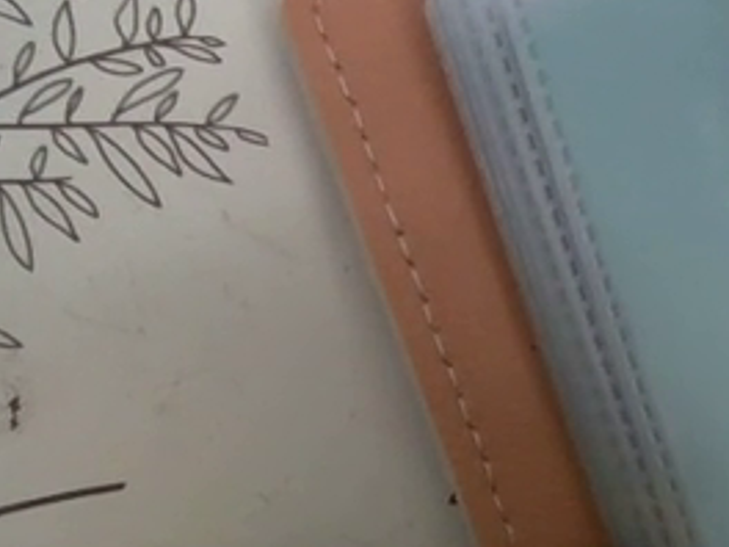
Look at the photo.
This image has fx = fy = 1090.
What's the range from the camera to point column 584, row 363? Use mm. around 93 mm
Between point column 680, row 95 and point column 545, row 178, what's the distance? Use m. around 0.013 m
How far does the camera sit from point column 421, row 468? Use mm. around 100 mm
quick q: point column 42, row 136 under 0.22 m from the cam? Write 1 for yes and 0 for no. 1
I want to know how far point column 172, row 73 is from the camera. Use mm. around 96 mm
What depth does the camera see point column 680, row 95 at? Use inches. around 3.6 in
